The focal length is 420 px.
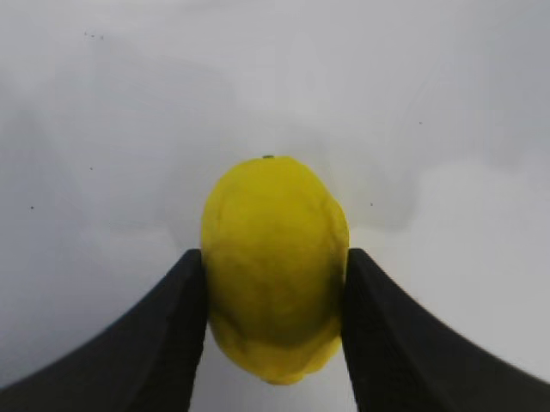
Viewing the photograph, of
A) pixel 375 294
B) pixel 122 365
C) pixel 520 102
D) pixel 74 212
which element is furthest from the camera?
pixel 74 212

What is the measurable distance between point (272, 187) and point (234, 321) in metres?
0.035

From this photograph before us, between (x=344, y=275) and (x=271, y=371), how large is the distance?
31mm

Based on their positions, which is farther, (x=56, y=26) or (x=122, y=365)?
(x=56, y=26)

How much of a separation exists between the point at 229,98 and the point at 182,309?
9.2cm

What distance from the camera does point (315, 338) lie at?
0.351 ft

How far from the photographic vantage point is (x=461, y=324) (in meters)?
0.146

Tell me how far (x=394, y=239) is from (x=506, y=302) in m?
0.041

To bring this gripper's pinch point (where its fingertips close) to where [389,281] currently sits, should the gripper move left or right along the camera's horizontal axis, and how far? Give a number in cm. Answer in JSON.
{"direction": "right", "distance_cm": 2.7}

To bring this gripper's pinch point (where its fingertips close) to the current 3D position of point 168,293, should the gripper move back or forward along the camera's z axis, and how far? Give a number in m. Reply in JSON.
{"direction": "back", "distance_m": 0.029}

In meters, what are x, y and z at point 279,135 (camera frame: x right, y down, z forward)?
(0.001, -0.020, 0.157)

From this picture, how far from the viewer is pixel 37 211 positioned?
17.7cm

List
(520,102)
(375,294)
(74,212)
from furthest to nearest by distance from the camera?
(74,212) > (520,102) > (375,294)

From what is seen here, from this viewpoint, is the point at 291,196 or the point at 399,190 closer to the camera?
the point at 291,196

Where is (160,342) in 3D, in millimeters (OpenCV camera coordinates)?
(-21, 27, 75)

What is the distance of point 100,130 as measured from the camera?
6.73 inches

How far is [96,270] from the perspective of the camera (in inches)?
6.76

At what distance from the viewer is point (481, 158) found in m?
0.143

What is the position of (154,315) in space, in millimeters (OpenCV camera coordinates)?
(-24, 25, 84)

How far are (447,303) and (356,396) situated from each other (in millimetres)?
57

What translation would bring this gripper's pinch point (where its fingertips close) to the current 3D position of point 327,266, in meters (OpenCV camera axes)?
(0.014, -0.006, -0.015)

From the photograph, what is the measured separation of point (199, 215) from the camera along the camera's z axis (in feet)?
0.532

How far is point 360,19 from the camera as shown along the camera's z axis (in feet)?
0.489

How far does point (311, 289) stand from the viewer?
10.4 cm

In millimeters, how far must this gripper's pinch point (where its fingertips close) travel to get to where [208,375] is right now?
67

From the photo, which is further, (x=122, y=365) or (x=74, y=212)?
(x=74, y=212)
